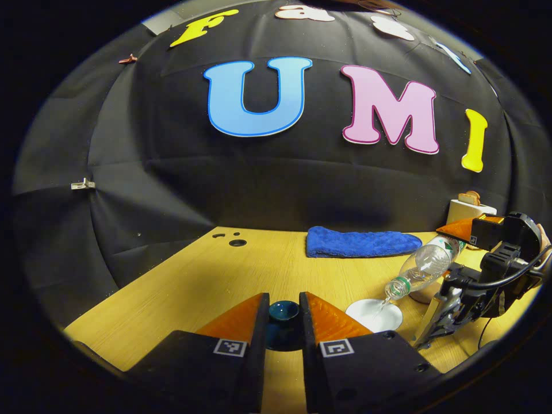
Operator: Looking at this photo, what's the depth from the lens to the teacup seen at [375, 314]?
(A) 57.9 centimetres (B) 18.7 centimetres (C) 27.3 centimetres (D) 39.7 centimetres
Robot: (B)
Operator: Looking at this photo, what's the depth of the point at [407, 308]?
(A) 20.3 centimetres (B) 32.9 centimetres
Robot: (A)
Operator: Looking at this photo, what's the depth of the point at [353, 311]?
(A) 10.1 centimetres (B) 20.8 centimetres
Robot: (B)
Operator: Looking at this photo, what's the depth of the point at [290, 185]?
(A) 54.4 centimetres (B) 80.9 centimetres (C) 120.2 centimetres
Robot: (A)
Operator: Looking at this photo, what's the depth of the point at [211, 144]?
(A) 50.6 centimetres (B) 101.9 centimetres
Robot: (A)
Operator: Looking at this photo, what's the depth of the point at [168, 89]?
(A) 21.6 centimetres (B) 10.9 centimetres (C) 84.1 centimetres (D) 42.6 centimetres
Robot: (D)
